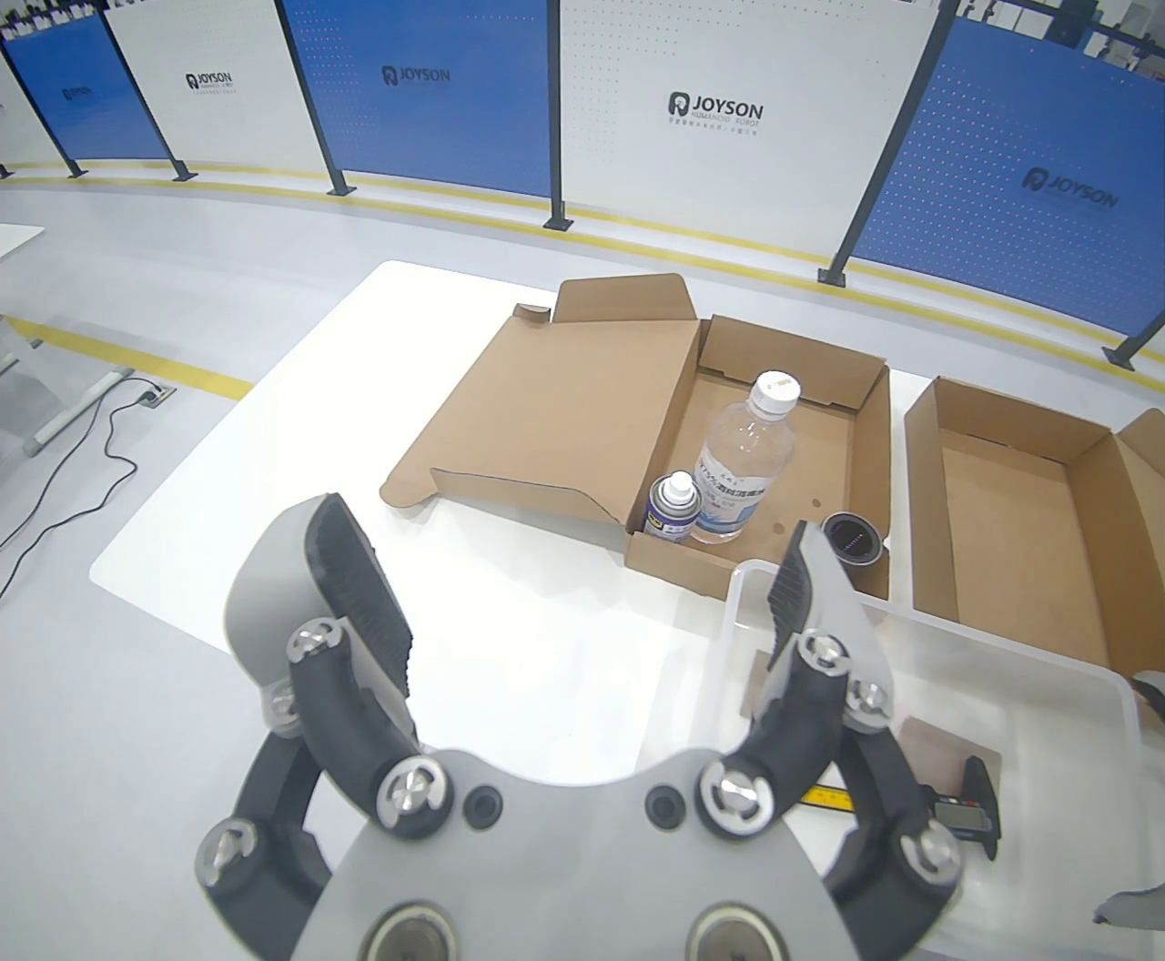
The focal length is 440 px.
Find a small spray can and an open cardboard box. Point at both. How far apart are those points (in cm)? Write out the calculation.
Small spray can: pixel (673, 511), depth ~ 34.3 cm
Open cardboard box: pixel (546, 399), depth ~ 49.6 cm
Offset in the image plane ~ 16.4 cm
Depth offset = 49.6 - 34.3 = 15.3 cm
Total distance = sqrt(offset in the image plane**2 + depth offset**2) = sqrt(16.4**2 + 15.3**2) = 22.4 cm
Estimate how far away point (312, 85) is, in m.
2.220
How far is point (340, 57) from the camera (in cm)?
206.2
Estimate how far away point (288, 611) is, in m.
0.085
